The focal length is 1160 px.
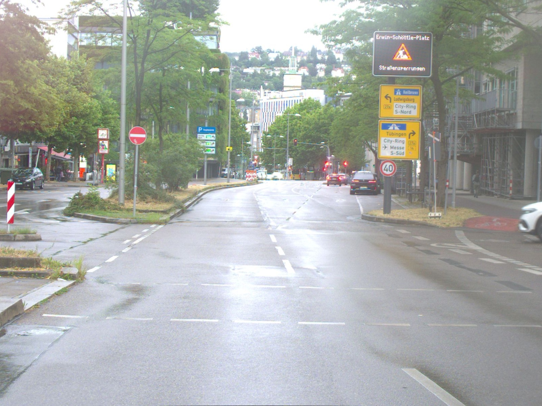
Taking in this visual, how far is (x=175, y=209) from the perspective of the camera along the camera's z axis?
4253 centimetres

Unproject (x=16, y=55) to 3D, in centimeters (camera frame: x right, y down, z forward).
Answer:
(-1546, -890, 7031)

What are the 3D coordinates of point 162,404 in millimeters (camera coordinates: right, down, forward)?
(-734, 1352, 7835)

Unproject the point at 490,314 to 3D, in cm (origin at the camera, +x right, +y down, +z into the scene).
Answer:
(256, 130, 1363)

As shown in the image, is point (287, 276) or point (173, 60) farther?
point (173, 60)

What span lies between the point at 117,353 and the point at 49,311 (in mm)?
2833

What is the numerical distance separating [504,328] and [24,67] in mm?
62895

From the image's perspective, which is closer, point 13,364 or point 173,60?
point 13,364

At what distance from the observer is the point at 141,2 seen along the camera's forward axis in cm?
4652

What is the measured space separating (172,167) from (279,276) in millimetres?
37844

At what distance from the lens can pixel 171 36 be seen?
5072 centimetres

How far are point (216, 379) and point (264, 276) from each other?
353 inches

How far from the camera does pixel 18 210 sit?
27.2 metres

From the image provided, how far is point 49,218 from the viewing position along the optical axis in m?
27.9

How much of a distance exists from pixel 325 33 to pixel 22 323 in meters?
37.6

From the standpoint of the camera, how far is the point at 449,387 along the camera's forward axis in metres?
8.80

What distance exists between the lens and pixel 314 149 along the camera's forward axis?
42126 mm

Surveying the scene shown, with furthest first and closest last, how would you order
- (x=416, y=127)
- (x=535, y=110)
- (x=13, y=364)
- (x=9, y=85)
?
(x=9, y=85) → (x=535, y=110) → (x=416, y=127) → (x=13, y=364)

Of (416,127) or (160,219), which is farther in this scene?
(416,127)

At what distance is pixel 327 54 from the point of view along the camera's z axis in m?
41.7

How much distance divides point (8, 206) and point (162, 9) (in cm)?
2061

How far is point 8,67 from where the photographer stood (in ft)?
243

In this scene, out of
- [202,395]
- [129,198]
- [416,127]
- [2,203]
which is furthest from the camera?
[129,198]
